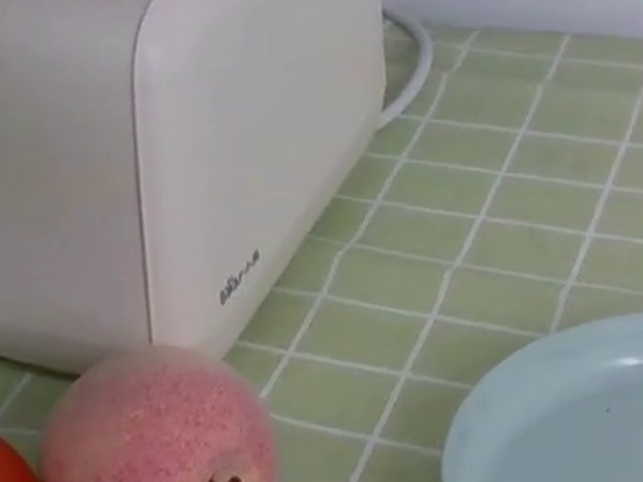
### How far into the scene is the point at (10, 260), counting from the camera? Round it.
Around 54 cm.

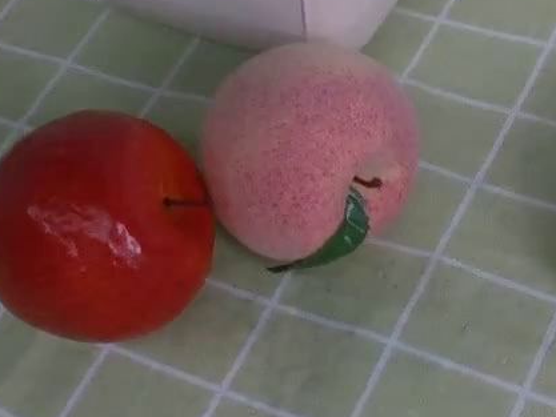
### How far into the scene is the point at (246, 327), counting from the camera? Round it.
Around 44 cm.

